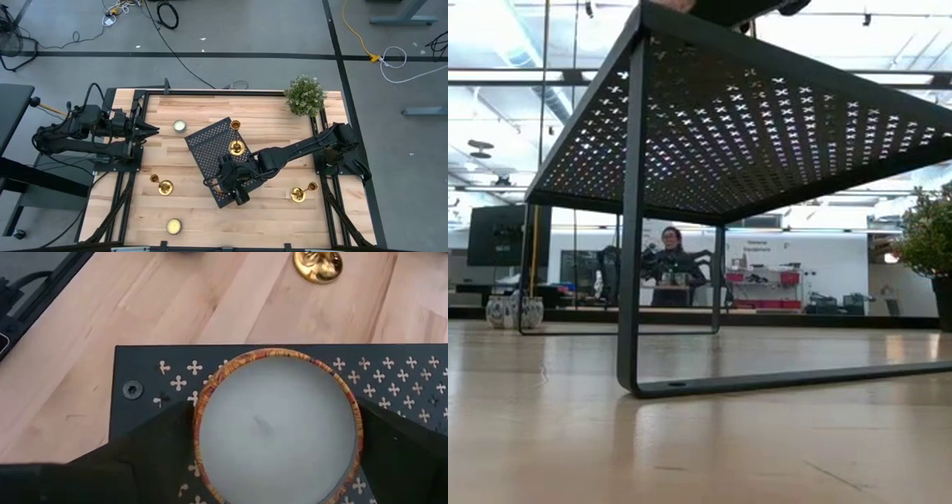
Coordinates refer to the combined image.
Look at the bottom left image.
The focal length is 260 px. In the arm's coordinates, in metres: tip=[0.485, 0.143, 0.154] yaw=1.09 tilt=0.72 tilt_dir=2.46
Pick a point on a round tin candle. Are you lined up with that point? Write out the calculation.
Round tin candle: pixel (275, 423)
Spot straight below the gripper: (271, 409)
Offset right in the picture ~ -0.003 m
Offset up in the picture ~ -0.007 m
Picture right, in the arm's axes = (cos(yaw), sin(yaw)) = (cos(1.09), sin(1.09)) = (0.462, 0.887)
Picture up, in the arm's axes = (-sin(yaw), cos(yaw)) = (-0.887, 0.462)
Move = offset right * picture right + offset up * picture up = -0.003 * (0.462, 0.887) + (-0.007) * (-0.887, 0.462) = (0.005, -0.006) m
Goal = tip + move = (0.485, 0.143) + (0.005, -0.006) = (0.490, 0.137) m
Length of the move = sqrt(0.005**2 + (-0.006)**2) = 0.008 m
Lined up (within 0.02 m)? 0.008 < 0.02, so yes
